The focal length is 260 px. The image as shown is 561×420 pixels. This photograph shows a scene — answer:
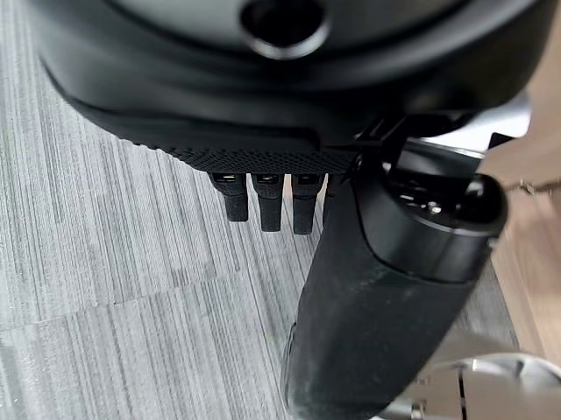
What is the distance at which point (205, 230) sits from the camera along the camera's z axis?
23.47 inches

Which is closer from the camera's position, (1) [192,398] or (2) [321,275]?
(2) [321,275]

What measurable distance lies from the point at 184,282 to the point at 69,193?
342 millimetres

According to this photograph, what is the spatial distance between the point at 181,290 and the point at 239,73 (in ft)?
1.990

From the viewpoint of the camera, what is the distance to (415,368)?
6.2cm

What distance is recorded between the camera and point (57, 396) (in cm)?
54.6

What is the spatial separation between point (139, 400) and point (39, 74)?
32.22 inches

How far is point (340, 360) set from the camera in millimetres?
66

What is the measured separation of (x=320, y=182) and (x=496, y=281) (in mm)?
626

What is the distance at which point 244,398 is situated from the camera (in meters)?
0.539

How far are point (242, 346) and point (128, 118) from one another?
0.581 meters

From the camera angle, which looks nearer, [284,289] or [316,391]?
[316,391]

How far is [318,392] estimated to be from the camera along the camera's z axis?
0.074 meters

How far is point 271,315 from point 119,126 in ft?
1.817

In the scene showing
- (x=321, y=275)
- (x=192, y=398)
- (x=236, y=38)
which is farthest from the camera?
(x=192, y=398)

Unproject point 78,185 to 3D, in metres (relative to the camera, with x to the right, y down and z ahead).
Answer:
(-0.496, -0.081, 0.617)

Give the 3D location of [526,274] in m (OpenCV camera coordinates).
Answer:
(0.445, 0.104, 0.505)

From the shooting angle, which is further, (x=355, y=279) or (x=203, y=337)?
(x=203, y=337)

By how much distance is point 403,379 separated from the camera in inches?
2.50

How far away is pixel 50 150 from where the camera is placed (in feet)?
2.071

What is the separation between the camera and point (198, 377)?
1.796ft

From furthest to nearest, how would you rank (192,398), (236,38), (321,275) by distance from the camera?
(192,398)
(321,275)
(236,38)

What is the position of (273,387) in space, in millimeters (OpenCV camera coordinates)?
(-40, 341, 542)
